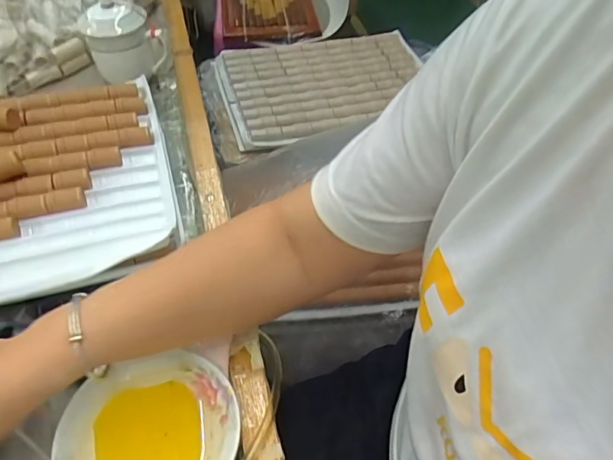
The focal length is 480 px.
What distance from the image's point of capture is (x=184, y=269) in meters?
0.35

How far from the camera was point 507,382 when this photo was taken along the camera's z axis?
0.24m

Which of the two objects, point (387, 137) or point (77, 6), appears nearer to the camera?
point (387, 137)

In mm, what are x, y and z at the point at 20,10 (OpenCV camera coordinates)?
(-399, -306, 670)

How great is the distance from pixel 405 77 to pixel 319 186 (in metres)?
0.78

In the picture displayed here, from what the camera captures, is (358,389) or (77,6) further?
(77,6)

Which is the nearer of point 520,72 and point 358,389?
point 520,72

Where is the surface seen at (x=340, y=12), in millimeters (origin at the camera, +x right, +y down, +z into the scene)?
(91, -579, 1280)

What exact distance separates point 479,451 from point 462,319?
0.07 m

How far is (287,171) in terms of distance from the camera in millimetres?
757

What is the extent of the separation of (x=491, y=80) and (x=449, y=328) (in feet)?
0.43

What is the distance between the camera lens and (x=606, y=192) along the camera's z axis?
0.20m

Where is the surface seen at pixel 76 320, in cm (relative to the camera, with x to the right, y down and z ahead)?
(-15.5, 6.1, 32.5)

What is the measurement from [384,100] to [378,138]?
28.05 inches

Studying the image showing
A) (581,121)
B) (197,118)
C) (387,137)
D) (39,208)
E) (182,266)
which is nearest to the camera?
(581,121)

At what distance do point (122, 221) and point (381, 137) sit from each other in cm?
28.9

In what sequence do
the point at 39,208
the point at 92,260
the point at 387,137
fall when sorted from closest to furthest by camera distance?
the point at 387,137, the point at 92,260, the point at 39,208

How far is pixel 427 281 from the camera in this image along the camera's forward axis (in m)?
0.29

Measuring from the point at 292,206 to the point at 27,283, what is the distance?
24.1 cm

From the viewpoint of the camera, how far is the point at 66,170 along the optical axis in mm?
523

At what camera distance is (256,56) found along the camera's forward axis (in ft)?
3.55

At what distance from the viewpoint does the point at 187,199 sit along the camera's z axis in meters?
0.56

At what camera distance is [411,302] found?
2.513ft
